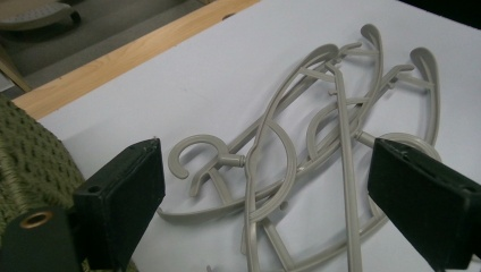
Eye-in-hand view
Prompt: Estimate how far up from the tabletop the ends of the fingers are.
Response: The tips are 15.6 centimetres up.

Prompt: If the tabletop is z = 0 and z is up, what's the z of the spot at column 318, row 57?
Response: It's 1.7 centimetres up.

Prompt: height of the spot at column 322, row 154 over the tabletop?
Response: Its height is 1.8 centimetres.

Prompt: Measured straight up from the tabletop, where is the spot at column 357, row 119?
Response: It's 1.6 centimetres up.

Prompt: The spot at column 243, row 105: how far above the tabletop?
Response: It's 0.0 centimetres up.

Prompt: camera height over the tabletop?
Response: It's 25.3 centimetres up.

